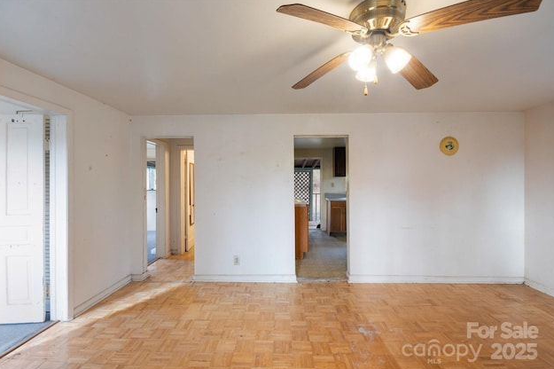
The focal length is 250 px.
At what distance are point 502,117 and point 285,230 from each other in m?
3.08

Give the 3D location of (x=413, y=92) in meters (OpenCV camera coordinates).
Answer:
(1.36, -0.91, 2.47)

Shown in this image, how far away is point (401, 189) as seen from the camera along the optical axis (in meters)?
3.20

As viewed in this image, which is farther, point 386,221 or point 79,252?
point 386,221

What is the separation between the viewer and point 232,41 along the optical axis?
5.03 feet

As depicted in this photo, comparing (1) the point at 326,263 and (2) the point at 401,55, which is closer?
(2) the point at 401,55

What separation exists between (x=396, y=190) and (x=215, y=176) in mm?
2356

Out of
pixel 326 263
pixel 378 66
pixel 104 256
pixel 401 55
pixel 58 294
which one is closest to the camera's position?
pixel 401 55

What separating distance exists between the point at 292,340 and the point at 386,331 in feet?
2.74

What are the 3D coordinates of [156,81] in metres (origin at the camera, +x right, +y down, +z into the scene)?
(-1.05, -0.90, 2.14)

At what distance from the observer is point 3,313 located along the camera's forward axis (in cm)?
219

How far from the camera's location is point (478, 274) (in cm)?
315

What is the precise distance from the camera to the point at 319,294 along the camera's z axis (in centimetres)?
286

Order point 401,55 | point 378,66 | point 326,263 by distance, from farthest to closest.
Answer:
point 326,263
point 378,66
point 401,55

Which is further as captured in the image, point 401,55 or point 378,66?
point 378,66

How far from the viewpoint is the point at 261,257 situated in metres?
3.21

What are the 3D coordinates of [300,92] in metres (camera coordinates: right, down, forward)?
(0.23, -0.90, 2.43)

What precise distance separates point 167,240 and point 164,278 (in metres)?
1.05

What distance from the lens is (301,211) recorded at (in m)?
4.10

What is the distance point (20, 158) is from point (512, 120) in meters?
5.39

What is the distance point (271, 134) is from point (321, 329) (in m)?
2.24

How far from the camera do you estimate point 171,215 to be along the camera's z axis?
4.37 metres

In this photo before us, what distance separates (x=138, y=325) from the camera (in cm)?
223
